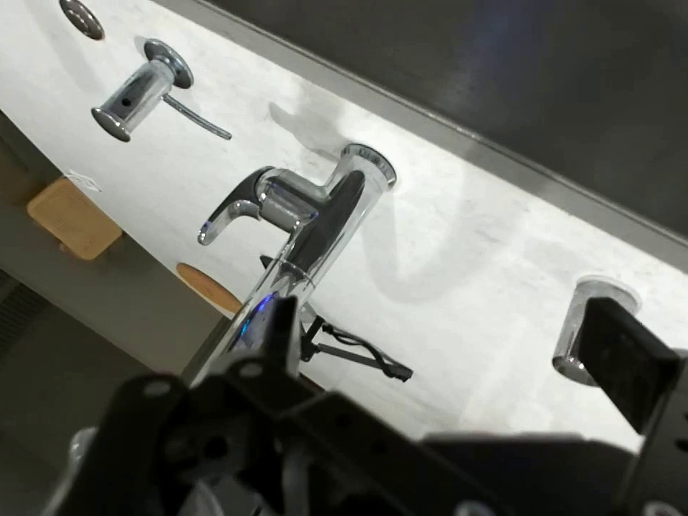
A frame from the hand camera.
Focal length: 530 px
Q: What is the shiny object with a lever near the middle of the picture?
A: A faucet
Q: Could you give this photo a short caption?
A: Robot gripper above a sink counter
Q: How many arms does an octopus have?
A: An octopus has eight arms.
Q: What distance separates the surface at (92, 193) from the camera in m? Leave out the unit.
A: 1.10
Q: Which sits in front relative to the camera, the point near (140, 97) or the surface at (170, 289)?
A: point near (140, 97)
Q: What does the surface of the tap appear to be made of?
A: It looks like shiny, chrome-plated metal.
